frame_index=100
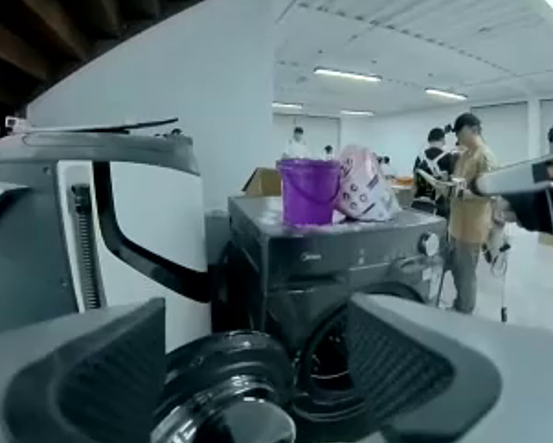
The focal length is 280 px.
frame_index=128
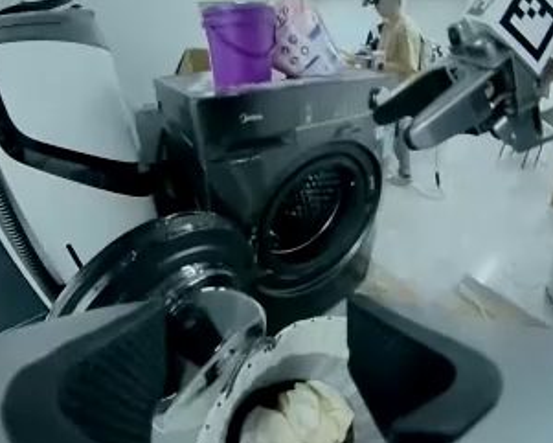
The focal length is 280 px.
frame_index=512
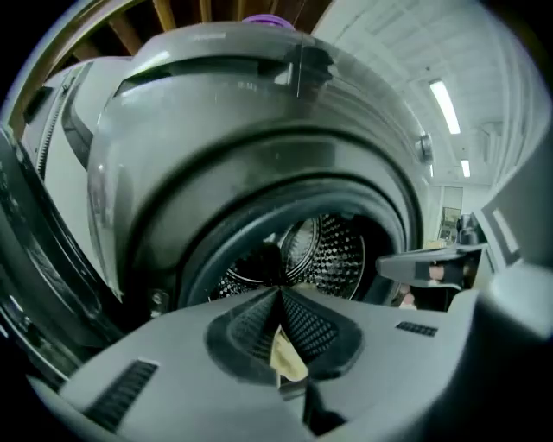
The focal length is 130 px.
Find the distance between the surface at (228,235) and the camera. Approx. 0.3 feet
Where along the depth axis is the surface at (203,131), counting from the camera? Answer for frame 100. Approx. 6.0 feet
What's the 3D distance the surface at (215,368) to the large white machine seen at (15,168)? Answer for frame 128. Approx. 1.7 feet
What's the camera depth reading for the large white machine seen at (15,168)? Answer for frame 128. Approx. 1.2 feet
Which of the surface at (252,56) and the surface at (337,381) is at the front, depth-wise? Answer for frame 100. The surface at (337,381)
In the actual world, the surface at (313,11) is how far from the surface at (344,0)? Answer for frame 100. Approx. 1.2 feet
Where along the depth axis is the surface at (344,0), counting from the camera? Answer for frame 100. Approx. 7.1 feet
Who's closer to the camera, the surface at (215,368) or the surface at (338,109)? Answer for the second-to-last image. The surface at (215,368)
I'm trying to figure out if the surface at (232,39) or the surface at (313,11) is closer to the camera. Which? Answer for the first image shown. The surface at (232,39)
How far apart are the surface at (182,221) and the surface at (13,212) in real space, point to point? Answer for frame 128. Approx. 1.2 feet
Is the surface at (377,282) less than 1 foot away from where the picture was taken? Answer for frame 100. No
